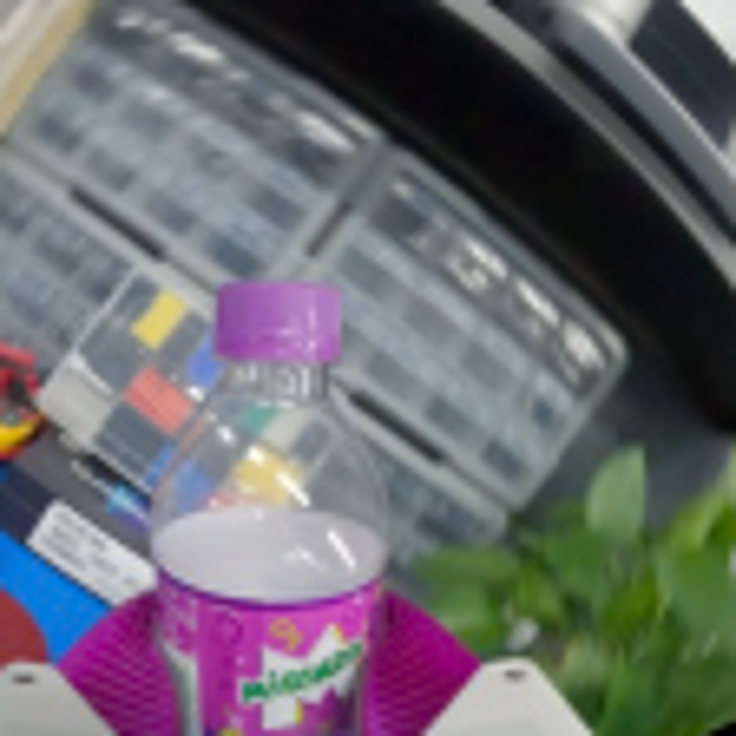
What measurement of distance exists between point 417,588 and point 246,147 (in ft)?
1.340

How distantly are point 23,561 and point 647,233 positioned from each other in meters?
0.500

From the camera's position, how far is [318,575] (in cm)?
10.3

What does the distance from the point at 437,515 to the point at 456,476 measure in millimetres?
39

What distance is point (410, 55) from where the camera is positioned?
408 mm

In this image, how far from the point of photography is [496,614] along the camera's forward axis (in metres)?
0.334

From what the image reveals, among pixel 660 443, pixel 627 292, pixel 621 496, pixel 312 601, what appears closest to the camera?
pixel 312 601

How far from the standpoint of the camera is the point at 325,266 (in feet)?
1.439

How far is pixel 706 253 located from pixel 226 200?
1.192ft

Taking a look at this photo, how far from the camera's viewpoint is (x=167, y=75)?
401 millimetres

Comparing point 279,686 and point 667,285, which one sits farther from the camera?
point 667,285

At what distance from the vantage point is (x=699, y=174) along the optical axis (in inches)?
12.80

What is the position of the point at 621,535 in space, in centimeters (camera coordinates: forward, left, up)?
(35.3, -17.7, -11.2)

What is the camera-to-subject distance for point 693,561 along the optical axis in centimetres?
29.5

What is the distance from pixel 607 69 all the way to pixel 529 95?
6.1 centimetres

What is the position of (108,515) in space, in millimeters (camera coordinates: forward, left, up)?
(336, 164, -97)

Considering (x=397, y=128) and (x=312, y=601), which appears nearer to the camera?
(x=312, y=601)

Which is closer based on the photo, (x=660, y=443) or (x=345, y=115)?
(x=345, y=115)

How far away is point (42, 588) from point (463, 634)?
0.259 metres

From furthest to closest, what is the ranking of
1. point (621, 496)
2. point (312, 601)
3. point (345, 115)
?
point (345, 115) → point (621, 496) → point (312, 601)

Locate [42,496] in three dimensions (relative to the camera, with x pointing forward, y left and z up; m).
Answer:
(0.307, 0.196, -0.081)

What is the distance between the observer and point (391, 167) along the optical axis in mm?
432

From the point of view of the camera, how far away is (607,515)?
35.5cm
